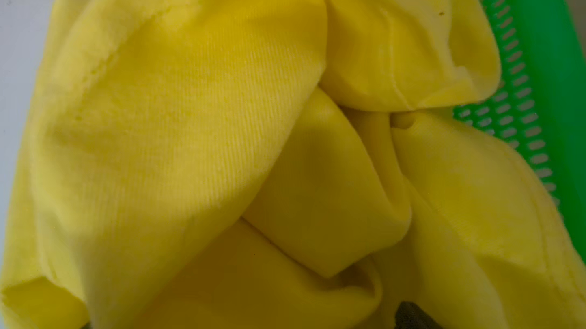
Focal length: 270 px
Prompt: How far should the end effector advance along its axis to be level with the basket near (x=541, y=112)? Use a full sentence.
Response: In the pointing direction, the distance still to close between the jaws and the basket near (x=541, y=112) is 0.082 m.

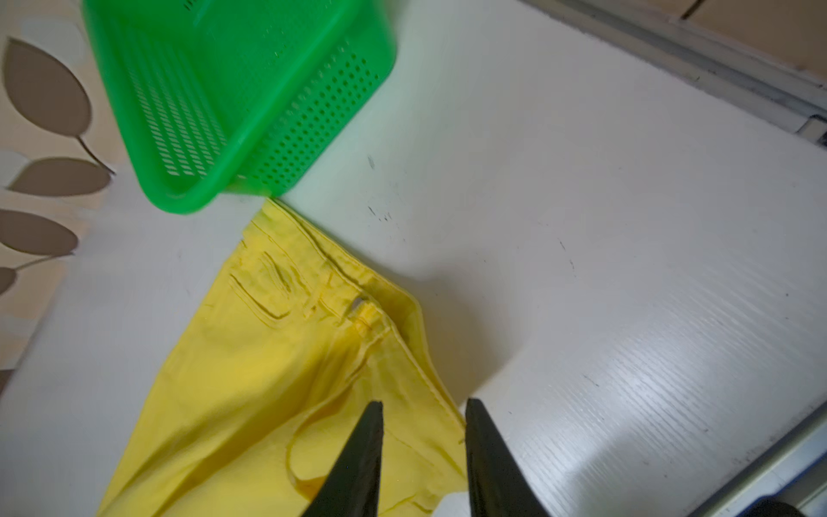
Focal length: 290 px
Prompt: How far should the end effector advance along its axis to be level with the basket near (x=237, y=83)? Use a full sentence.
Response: In the pointing direction, the distance still to close between the jaws and the basket near (x=237, y=83) is 0.334 m.

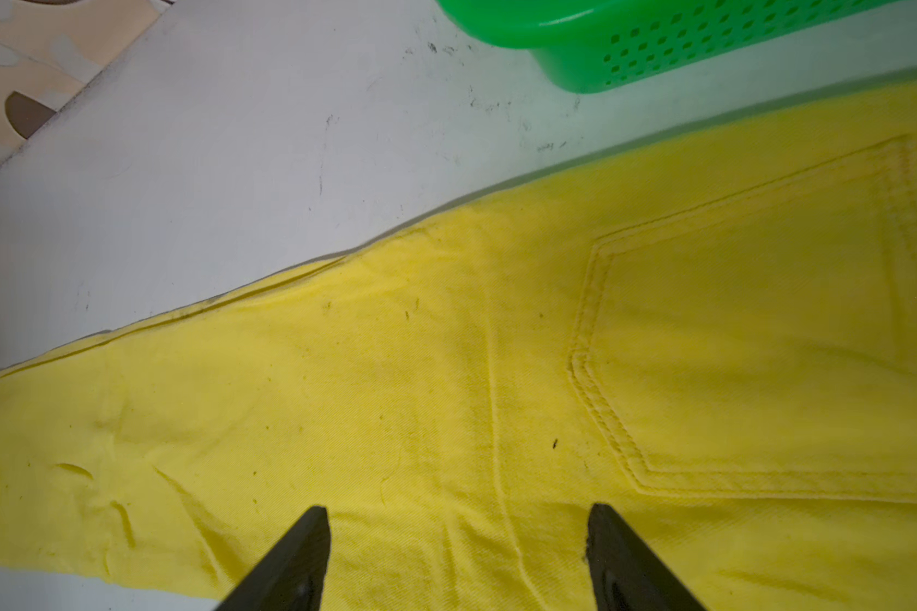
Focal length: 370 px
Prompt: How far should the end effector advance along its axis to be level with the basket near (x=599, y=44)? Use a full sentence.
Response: In the pointing direction, the distance still to close between the jaws and the basket near (x=599, y=44) is 0.120 m.

